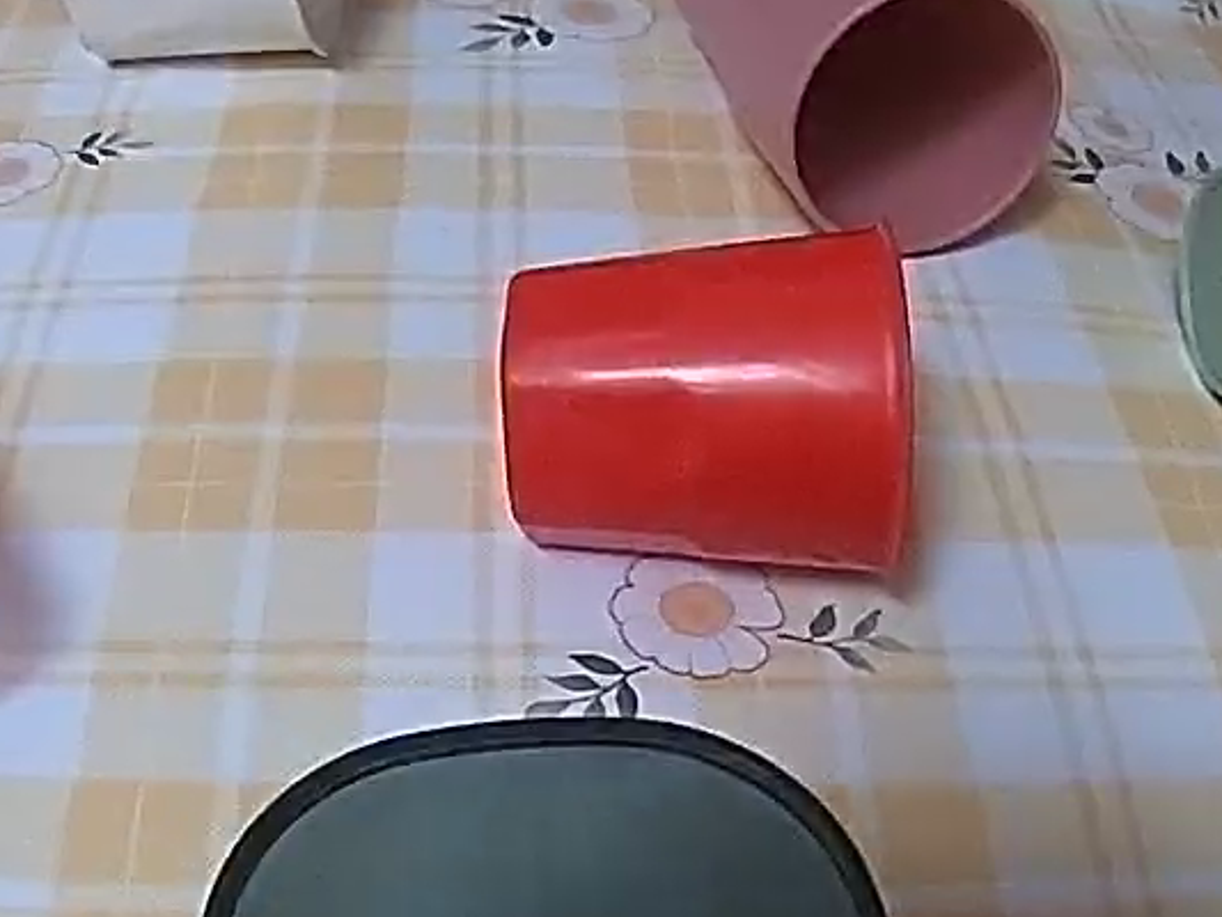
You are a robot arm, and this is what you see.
The true width of the red cup at (714, 400) is 66 millimetres.
